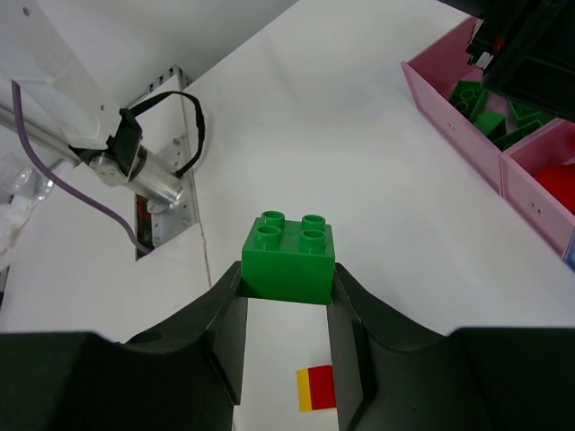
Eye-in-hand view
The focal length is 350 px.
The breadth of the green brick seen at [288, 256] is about 1.3 inches.
